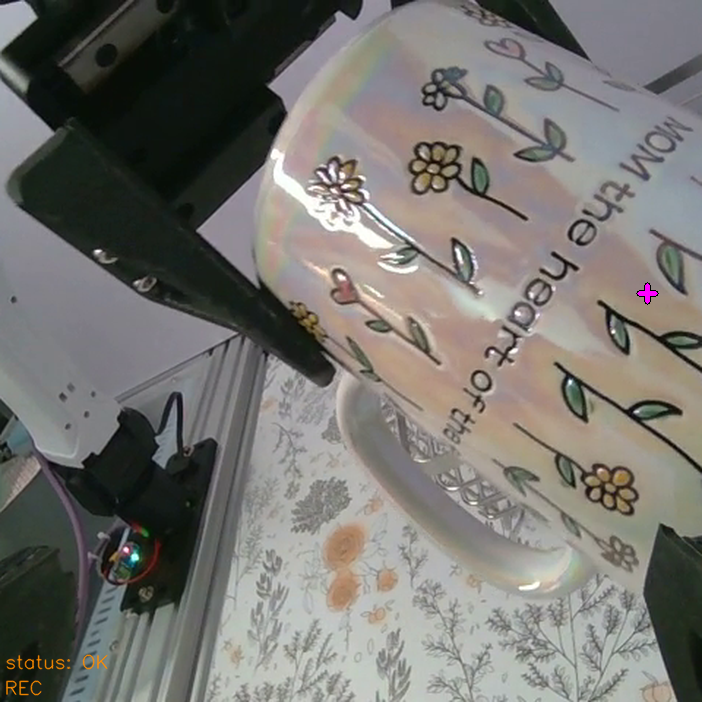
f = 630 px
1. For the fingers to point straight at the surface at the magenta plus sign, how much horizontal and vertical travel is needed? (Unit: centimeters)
4.1cm to the right, then 3.9cm up
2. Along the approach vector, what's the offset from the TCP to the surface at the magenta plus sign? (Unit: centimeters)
About 2.0cm
